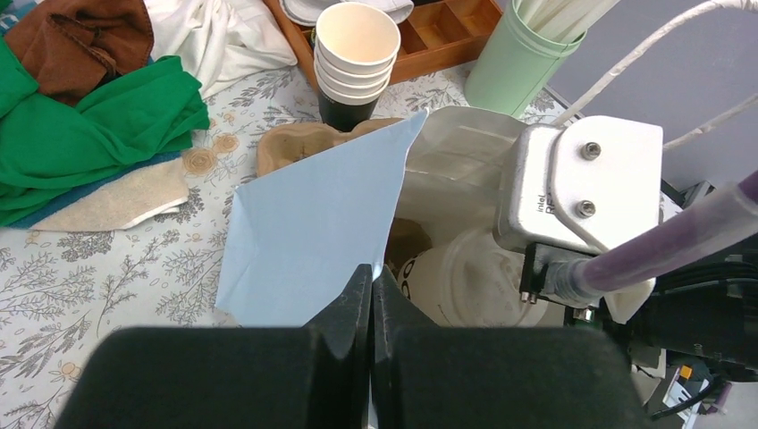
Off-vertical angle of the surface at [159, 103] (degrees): 73
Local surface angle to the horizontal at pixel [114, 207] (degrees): 31
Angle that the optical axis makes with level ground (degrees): 64
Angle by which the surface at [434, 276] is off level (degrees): 66
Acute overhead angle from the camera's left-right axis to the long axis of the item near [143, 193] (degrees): 33
